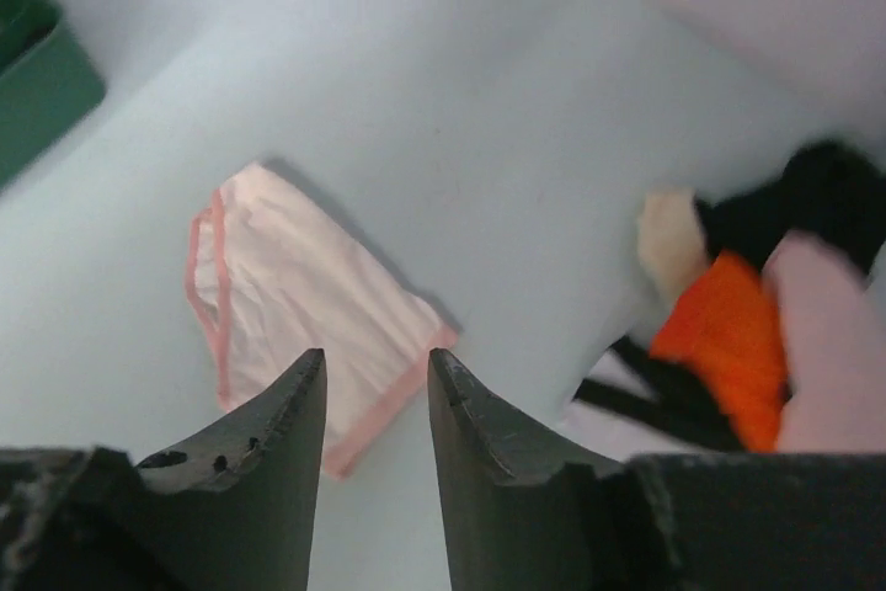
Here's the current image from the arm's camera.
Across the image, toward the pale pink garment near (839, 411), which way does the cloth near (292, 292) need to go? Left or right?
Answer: Right
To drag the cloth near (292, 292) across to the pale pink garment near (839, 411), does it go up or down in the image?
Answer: Down
